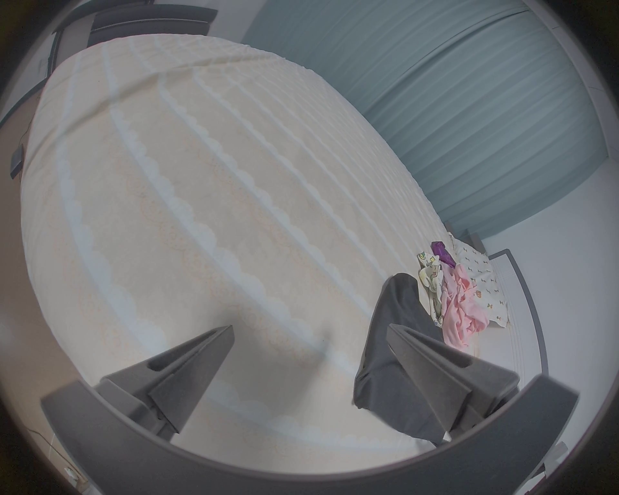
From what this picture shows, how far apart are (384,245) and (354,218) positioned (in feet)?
0.277

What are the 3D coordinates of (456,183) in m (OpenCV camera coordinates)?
(1.275, -0.556, 1.095)

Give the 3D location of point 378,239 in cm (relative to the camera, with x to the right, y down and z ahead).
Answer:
(12.6, -1.6, 28.9)

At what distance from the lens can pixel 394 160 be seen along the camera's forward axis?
78.8 cm

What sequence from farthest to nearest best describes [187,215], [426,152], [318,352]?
[426,152] → [318,352] → [187,215]

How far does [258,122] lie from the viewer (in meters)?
0.220

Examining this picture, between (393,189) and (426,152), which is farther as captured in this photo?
(426,152)

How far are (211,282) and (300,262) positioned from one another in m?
0.086

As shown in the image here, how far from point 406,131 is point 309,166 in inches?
55.25

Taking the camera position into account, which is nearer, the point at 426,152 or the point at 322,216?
the point at 322,216

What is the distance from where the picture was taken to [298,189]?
21.0cm

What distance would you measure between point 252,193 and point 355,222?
0.165m

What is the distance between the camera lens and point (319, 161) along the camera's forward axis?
0.272m

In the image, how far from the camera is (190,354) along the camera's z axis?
52 mm

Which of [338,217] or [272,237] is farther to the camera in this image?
[338,217]

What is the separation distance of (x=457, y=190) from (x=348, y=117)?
4.088ft

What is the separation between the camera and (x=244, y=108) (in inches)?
8.39

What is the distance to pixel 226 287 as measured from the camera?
0.116 meters

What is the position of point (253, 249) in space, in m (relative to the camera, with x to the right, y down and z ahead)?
(-0.048, 0.002, 0.143)

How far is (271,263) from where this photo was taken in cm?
14.9

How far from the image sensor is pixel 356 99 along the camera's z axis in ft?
3.532

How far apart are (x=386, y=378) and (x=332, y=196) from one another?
0.257 m

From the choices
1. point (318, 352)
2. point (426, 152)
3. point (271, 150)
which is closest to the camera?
point (318, 352)
